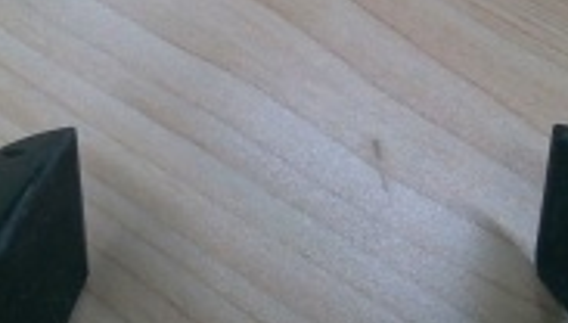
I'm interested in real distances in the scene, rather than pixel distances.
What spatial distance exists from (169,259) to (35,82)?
0.135ft

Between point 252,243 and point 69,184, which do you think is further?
point 252,243

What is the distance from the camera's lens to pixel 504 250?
4.30 inches

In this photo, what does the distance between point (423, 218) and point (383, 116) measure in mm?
20

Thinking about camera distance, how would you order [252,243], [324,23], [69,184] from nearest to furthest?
[69,184] < [252,243] < [324,23]

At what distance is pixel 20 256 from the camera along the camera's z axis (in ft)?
0.220

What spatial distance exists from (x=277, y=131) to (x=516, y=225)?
0.042 meters

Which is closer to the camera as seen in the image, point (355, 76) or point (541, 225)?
point (541, 225)

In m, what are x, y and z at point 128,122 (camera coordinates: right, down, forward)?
(-0.027, -0.007, 0.115)

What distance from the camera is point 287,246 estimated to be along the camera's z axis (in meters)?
0.107

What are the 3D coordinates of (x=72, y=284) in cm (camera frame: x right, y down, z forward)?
(-2.9, 1.7, 9.2)

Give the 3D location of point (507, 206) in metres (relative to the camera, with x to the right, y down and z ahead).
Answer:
(0.036, 0.007, 0.113)

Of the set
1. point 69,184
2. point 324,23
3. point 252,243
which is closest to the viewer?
point 69,184

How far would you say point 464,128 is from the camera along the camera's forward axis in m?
0.119

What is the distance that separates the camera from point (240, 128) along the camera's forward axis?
0.116 metres

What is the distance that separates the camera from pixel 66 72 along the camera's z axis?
0.390 ft

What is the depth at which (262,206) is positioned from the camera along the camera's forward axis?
0.360ft

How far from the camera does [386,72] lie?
123 mm

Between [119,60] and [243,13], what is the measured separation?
0.082ft

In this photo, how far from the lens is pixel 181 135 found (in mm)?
115

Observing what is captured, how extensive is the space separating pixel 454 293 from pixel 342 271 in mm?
17
